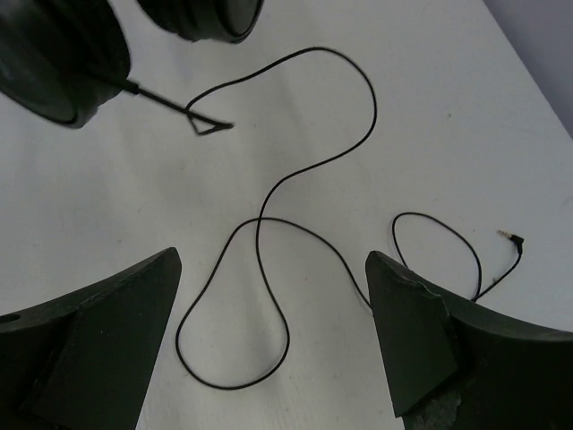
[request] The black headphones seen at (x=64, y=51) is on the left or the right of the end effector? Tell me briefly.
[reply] Relative to my fingers, the black headphones seen at (x=64, y=51) is on my left.
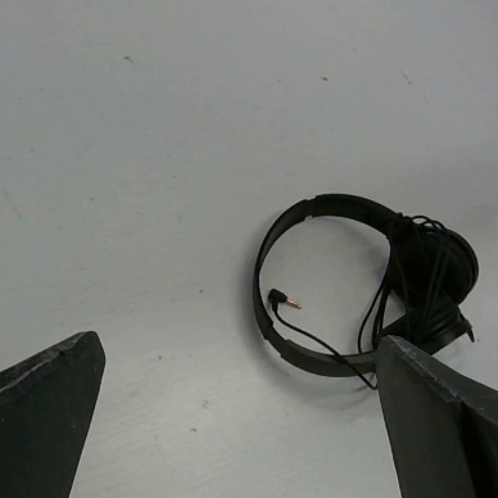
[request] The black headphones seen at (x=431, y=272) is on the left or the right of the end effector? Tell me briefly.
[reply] Relative to my fingers, the black headphones seen at (x=431, y=272) is on my right.
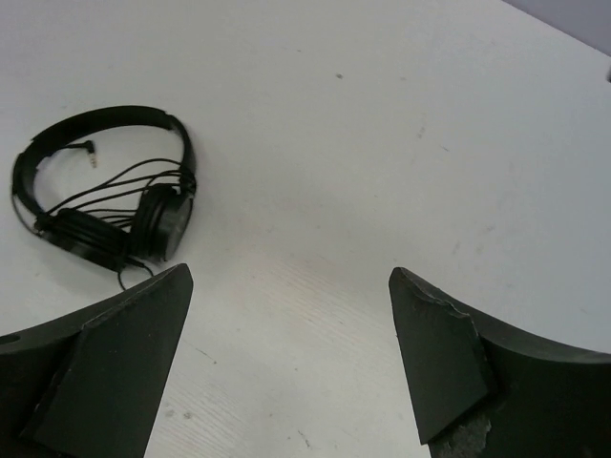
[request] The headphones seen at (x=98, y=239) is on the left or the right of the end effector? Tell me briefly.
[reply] Relative to my fingers, the headphones seen at (x=98, y=239) is on my left.
